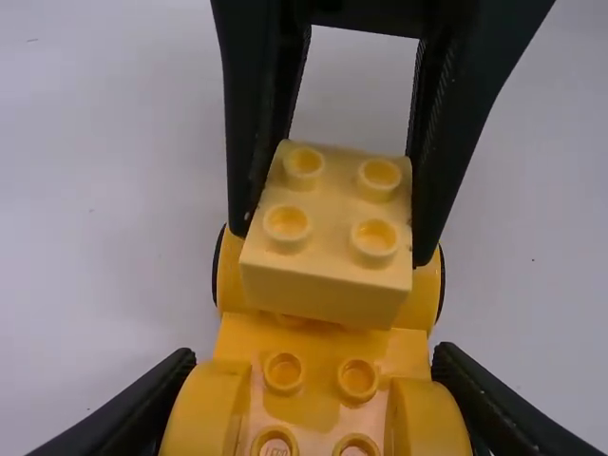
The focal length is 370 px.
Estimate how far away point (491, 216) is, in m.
0.144
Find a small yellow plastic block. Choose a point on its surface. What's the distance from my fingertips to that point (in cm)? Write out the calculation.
Where the fingertips would meet: at (314, 366), depth: about 9.5 cm
Small yellow plastic block: at (326, 256), depth: about 7.2 cm
Forward = object depth - fingertip depth = 7.2 - 9.5 = -2.3 cm
Right of the fingertips: about 0.2 cm
Down from the fingertips: about -3.0 cm
Straight-line distance = sqrt(forward^2 + right^2 + down^2) = sqrt((-2.3)^2 + 0.2^2 + (-3.0)^2) = 3.8 cm
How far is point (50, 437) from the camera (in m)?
0.093
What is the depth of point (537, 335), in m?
0.114
